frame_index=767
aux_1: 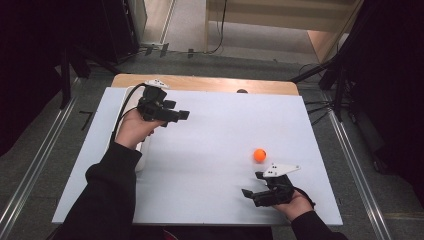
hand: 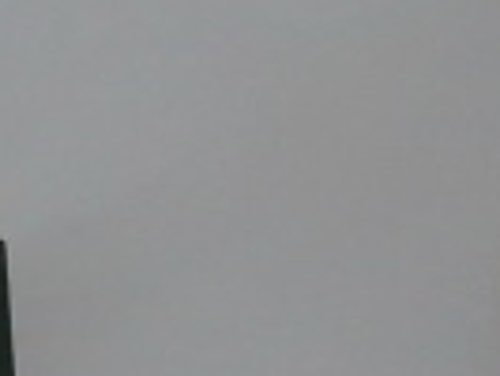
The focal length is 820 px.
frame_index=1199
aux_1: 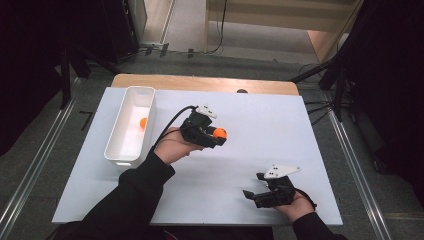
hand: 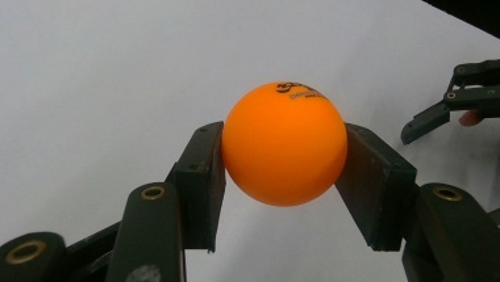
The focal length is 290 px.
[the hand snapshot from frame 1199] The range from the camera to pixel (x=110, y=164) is 8.1 in.
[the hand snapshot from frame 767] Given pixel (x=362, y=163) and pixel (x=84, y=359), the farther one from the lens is pixel (x=362, y=163).
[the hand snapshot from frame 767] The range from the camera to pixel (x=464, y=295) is 12.2 in.
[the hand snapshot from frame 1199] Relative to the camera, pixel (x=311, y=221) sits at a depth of 8.3 in.
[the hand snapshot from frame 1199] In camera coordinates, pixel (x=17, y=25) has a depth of 9.6 in.
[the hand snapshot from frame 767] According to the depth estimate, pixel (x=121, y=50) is 13.2 in from the camera.
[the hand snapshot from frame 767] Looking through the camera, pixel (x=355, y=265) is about 11.9 in away.
